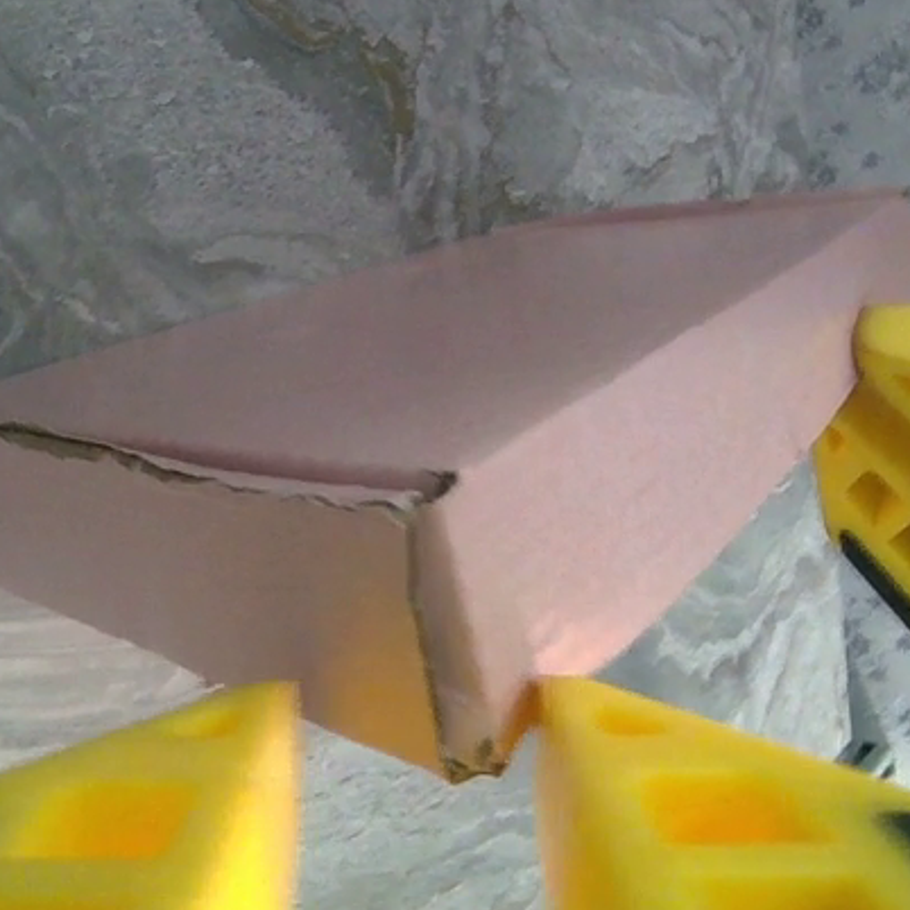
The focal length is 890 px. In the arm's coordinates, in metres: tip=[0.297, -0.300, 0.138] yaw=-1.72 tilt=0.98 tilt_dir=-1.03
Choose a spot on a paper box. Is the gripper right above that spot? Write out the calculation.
Paper box: pixel (410, 485)
Where the gripper would land: (410, 729)
Gap right in the picture ≈ -0.007 m
Gap up in the picture ≈ 0.025 m
Picture right, in the arm's axes = (cos(yaw), sin(yaw)) = (cos(-1.72), sin(-1.72)) = (-0.149, -0.989)
Picture up, in the arm's axes = (-sin(yaw), cos(yaw)) = (0.989, -0.149)
Move = gap right * picture right + gap up * picture up = -0.007 * (-0.149, -0.989) + 0.025 * (0.989, -0.149) = (0.026, 0.003) m
Target = tip + move = (0.297, -0.300) + (0.026, 0.003) = (0.323, -0.297) m
Distance to move = sqrt(0.026^2 + 0.003^2) = 0.026 m
Lined up (within 0.02 m)? 0.026 >= 0.02, so no
